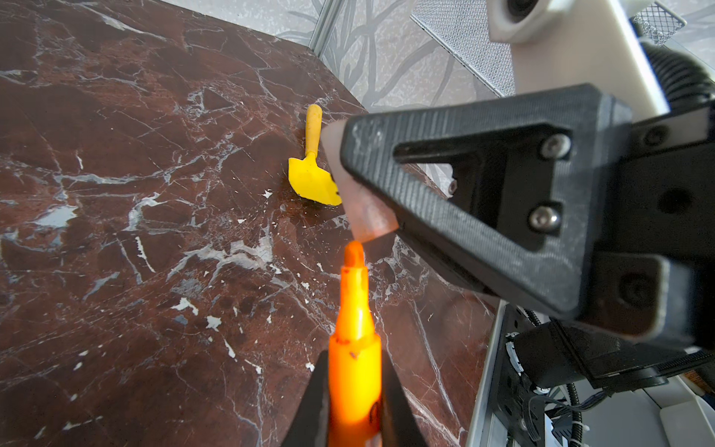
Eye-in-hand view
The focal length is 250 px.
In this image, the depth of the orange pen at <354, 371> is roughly 6.5 cm.
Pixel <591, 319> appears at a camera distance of 6.9 cm.
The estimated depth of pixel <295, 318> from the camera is 22.0 cm.
